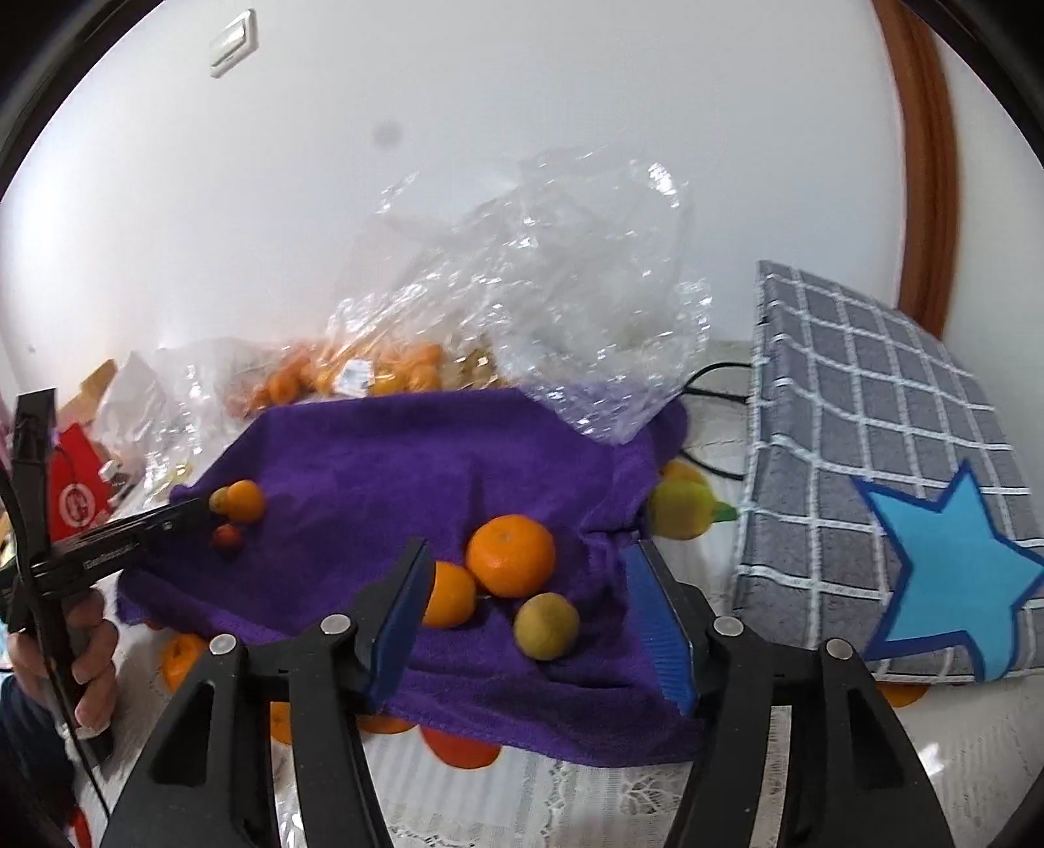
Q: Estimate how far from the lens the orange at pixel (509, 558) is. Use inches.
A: 6.7 in
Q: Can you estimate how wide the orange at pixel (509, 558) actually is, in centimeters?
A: 3.9 cm
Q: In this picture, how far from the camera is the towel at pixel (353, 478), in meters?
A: 0.276 m
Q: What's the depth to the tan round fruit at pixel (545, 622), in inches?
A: 5.8 in
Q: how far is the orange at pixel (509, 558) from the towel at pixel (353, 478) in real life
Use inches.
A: 6.4 in
